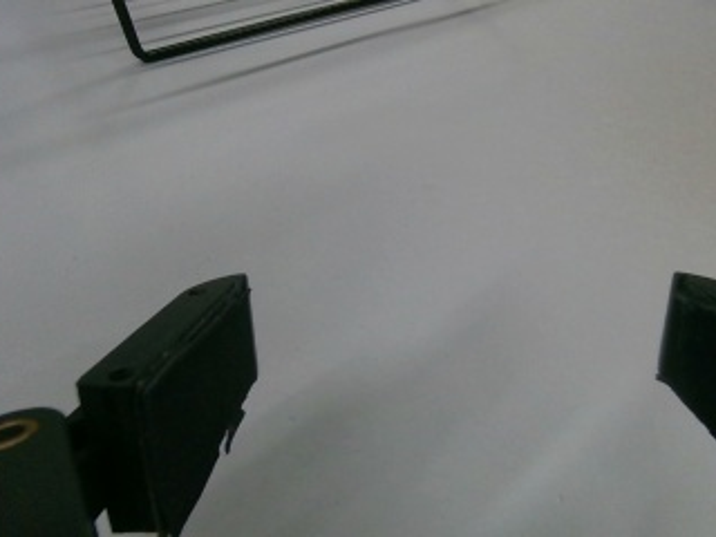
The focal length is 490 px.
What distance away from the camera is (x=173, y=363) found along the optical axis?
0.223 feet

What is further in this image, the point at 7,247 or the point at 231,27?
the point at 231,27

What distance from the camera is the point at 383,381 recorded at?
13.7 centimetres

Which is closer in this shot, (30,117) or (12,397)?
(12,397)

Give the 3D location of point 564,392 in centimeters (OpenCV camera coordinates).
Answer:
(6.1, 3.6, 13.7)

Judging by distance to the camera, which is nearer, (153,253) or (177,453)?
(177,453)

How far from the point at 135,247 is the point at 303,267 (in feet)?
0.173

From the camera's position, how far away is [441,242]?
0.548 feet

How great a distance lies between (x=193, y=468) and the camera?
0.073 meters

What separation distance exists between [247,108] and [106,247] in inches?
3.15

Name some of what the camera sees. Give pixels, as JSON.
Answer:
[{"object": "wire rack", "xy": [222, 32]}]

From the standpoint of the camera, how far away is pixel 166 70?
0.701 feet

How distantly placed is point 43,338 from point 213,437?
0.089 metres

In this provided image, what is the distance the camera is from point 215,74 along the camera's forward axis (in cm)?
21.4

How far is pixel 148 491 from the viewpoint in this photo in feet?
0.212

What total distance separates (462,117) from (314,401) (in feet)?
0.457

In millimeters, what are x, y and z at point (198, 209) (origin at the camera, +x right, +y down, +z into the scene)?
(-54, -20, 170)

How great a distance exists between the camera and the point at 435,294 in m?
0.155
